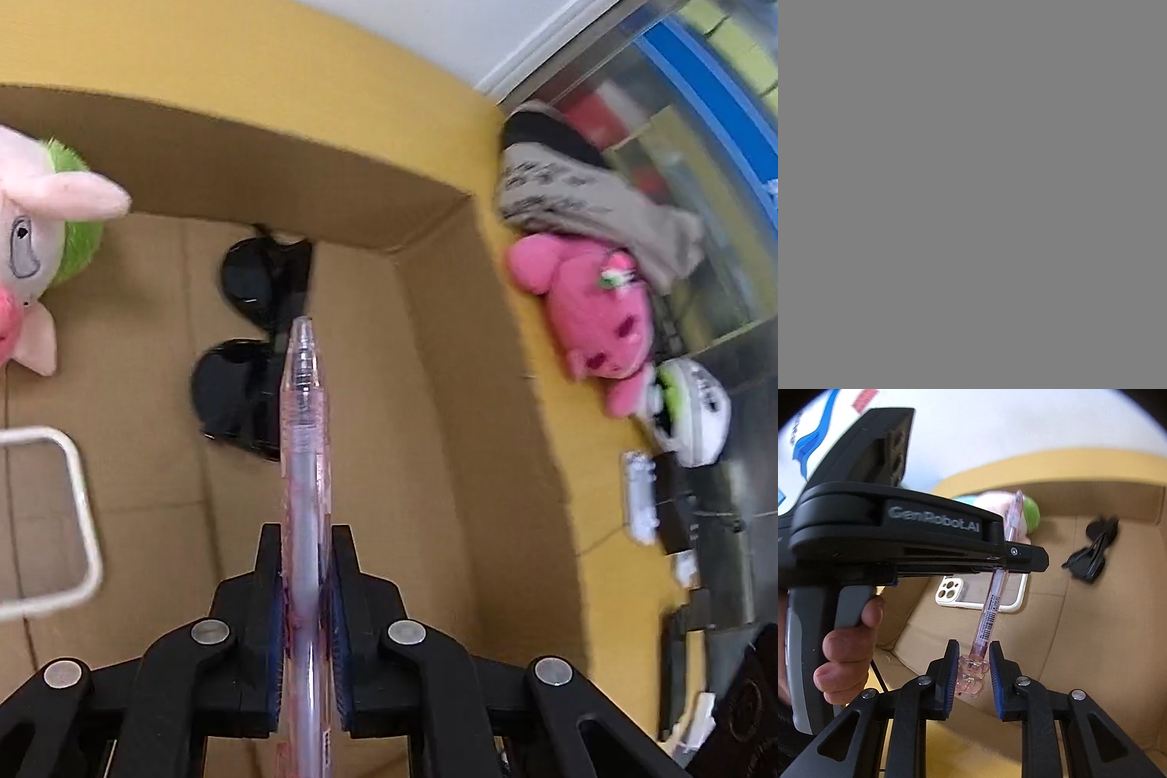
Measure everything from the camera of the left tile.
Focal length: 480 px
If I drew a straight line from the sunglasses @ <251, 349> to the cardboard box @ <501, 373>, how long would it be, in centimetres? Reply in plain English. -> The distance from the sunglasses @ <251, 349> to the cardboard box @ <501, 373> is 15.0cm.
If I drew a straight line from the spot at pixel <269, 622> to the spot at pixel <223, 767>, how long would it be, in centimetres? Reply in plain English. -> The distance from the spot at pixel <269, 622> to the spot at pixel <223, 767> is 15.8cm.
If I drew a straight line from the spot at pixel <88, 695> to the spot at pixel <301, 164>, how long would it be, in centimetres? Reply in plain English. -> The distance from the spot at pixel <88, 695> to the spot at pixel <301, 164> is 25.6cm.
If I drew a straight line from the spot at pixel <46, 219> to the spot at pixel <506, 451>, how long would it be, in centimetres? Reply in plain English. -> The distance from the spot at pixel <46, 219> to the spot at pixel <506, 451> is 26.6cm.
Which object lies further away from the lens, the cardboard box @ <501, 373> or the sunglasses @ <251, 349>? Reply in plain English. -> Depth comparison of the cardboard box @ <501, 373> and the sunglasses @ <251, 349>: the farther is the cardboard box.
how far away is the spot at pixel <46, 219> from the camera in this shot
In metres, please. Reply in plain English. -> The spot at pixel <46, 219> appears at a camera distance of 0.129m.
